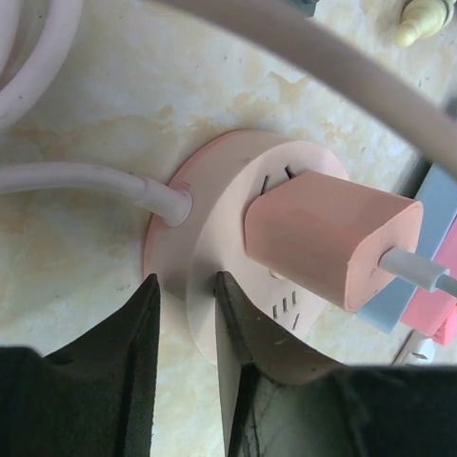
(1) For someone standing across from the camera and looking straight back at it, is the round pink socket at pixel (x=207, y=238) to the right or left of the pink plug at pixel (x=330, y=233)?
Solution: Right
(2) If the pink plug at pixel (x=330, y=233) were pushed directly toward the centre of the photo, which way would it move in the image, left or right?
Solution: Left
